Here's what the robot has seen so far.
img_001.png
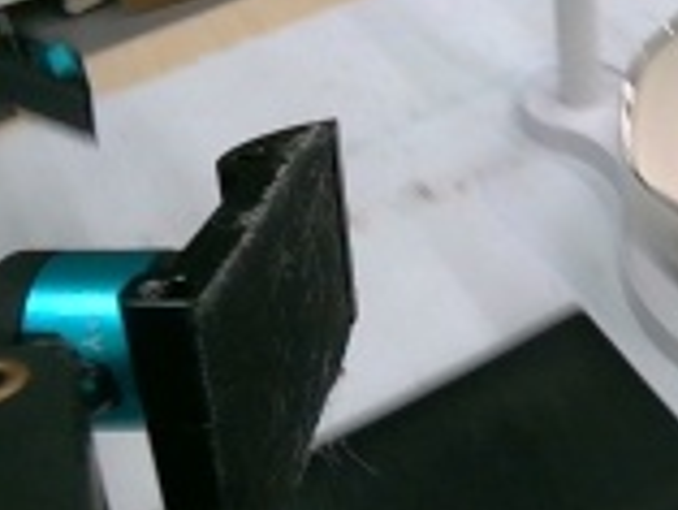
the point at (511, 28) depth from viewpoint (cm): 52.7
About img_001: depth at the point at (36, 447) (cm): 7.0
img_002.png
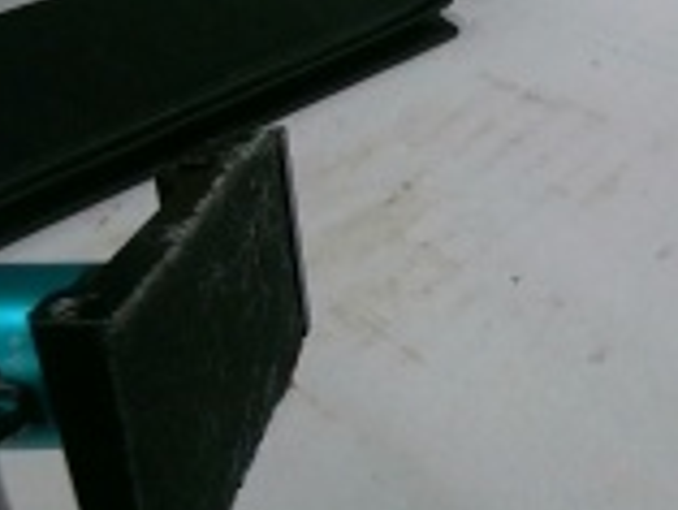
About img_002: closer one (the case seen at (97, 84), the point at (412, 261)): point at (412, 261)
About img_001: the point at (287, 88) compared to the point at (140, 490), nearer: point at (140, 490)
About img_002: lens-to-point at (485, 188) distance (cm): 25.7
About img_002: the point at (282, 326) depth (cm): 11.6
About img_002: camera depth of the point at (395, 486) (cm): 18.9
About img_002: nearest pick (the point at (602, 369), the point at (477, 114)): point at (602, 369)
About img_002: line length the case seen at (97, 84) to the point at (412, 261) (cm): 11.2
